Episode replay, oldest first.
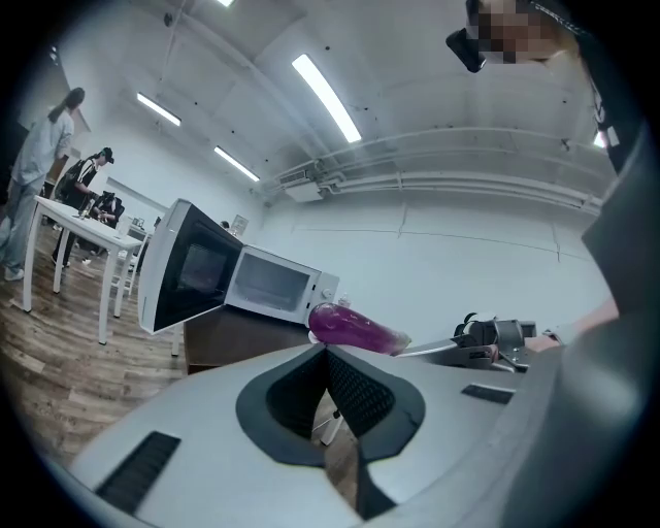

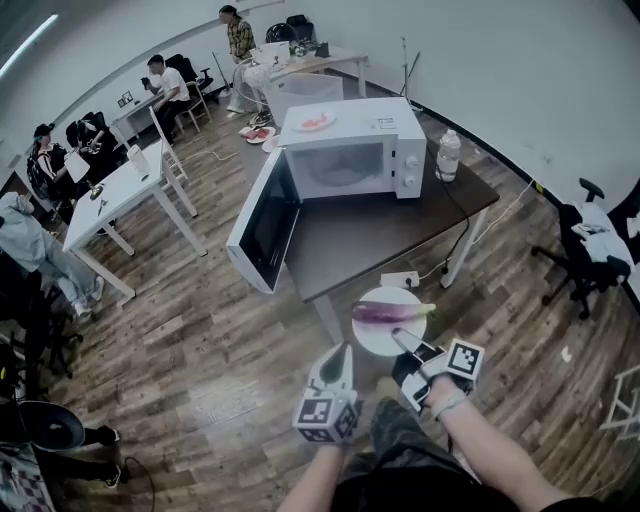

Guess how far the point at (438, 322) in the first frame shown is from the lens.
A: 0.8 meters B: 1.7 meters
B
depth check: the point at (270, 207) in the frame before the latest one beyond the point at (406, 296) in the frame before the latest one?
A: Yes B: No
A
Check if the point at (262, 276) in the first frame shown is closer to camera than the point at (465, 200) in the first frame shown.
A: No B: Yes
B
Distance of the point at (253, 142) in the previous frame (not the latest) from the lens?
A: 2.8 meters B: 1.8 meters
A
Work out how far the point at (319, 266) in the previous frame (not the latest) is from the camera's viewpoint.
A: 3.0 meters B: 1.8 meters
A
